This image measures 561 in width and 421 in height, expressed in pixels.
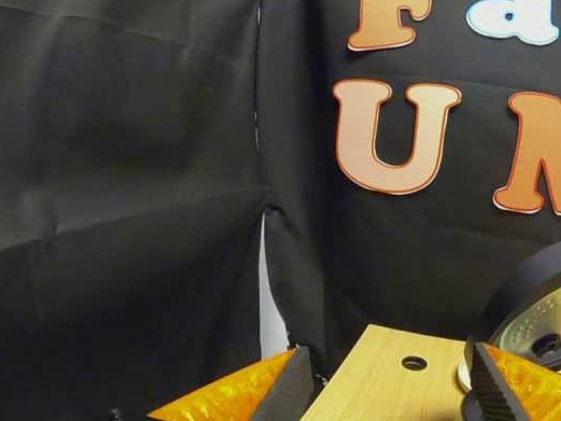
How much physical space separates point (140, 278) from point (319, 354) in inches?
30.40

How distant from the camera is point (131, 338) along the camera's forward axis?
2.141ft

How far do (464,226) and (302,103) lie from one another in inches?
23.47

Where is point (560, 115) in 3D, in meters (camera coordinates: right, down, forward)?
(0.602, -0.250, 0.546)

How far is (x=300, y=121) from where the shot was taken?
3.175 feet

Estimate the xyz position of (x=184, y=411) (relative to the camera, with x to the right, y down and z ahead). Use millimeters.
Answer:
(-39, 76, 97)

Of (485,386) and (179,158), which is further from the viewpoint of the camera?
(179,158)

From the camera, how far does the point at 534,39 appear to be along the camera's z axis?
1.808 ft

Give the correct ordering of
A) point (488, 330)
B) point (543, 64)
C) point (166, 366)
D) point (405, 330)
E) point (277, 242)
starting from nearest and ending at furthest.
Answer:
point (488, 330)
point (543, 64)
point (166, 366)
point (405, 330)
point (277, 242)

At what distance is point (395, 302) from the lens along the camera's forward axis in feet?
2.986

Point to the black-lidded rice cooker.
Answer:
(558, 319)

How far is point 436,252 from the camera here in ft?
2.607

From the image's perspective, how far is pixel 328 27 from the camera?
83.6 centimetres

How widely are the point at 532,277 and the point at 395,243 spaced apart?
62.0cm

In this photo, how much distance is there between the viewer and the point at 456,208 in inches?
29.00

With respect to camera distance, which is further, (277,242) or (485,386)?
(277,242)

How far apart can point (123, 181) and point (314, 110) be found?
0.584m

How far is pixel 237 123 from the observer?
0.923 meters
